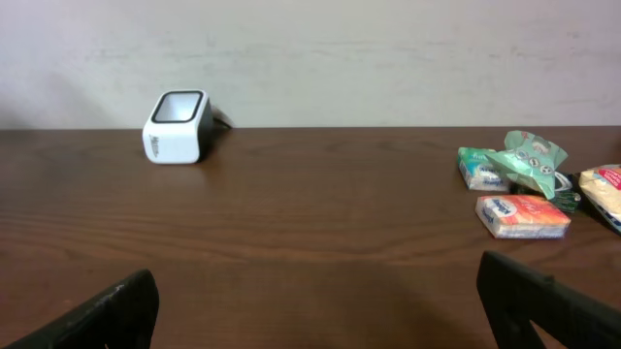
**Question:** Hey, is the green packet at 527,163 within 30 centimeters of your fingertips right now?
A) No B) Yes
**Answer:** A

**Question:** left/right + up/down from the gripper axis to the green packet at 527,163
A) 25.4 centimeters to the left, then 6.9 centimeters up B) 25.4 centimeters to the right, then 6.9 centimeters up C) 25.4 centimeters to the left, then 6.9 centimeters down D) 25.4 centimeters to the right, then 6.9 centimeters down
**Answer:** D

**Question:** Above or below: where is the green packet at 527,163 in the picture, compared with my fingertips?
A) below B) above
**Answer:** B

